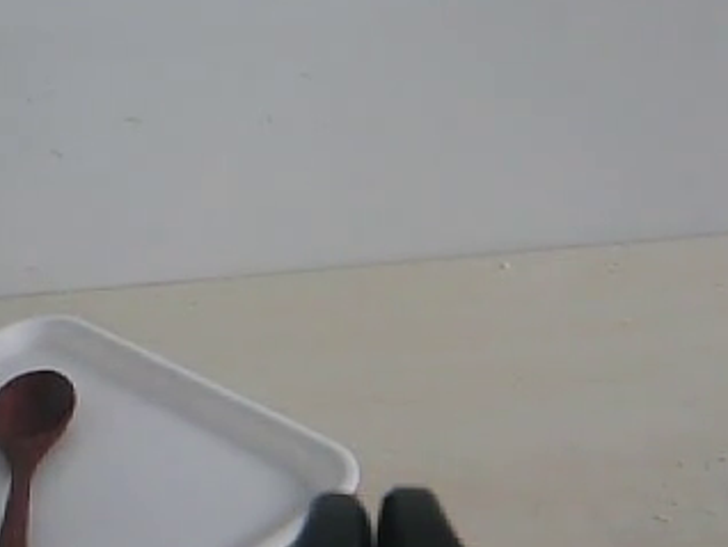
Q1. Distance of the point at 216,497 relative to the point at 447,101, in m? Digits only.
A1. 0.279

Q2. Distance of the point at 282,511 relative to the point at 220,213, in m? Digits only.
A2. 0.246

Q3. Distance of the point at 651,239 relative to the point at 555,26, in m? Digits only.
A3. 0.155

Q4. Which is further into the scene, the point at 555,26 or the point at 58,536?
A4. point at 555,26

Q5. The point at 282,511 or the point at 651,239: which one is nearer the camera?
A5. point at 282,511

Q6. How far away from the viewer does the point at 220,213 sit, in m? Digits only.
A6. 0.676

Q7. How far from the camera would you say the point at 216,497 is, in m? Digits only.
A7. 0.490

